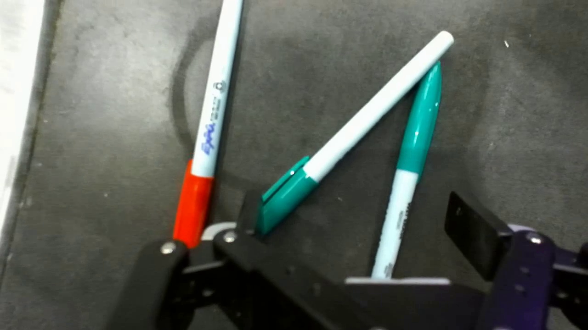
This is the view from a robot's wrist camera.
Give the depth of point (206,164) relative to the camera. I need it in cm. about 15.6 centimeters
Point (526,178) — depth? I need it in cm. about 17.2 centimeters
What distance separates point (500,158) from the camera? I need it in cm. about 17.1 centimeters
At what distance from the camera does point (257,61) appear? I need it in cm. about 16.3 centimeters
